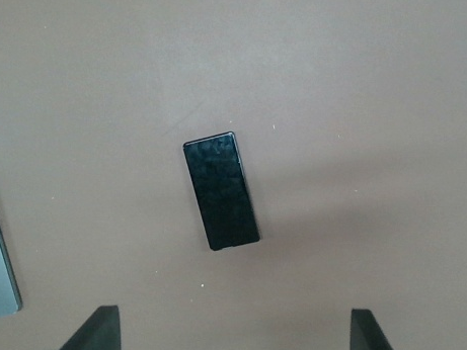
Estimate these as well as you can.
The span of the black phone at column 214, row 161 from edge to edge is 7.2 centimeters.
Seen from the camera, the black phone at column 214, row 161 lies at a depth of 53.7 centimeters.
Taking its longest dimension, the black phone at column 214, row 161 measures about 15.6 centimeters.
